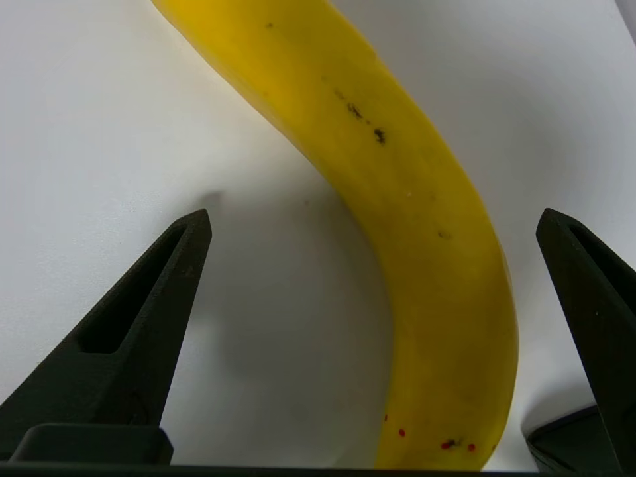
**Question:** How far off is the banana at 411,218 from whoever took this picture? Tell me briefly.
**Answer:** In this image, the depth of the banana at 411,218 is roughly 12.3 centimetres.

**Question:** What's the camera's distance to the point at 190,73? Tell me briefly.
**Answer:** Seen from the camera, the point at 190,73 lies at a depth of 15.2 centimetres.

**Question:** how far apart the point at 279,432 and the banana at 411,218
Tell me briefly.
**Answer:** The point at 279,432 and the banana at 411,218 are 8.8 centimetres apart.

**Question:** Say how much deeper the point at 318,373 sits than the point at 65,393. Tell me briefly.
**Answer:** Depth-wise, the point at 318,373 exceeds the point at 65,393 by 8.4 centimetres.

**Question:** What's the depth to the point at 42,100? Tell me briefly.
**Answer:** In camera coordinates, the point at 42,100 has a depth of 14.3 centimetres.

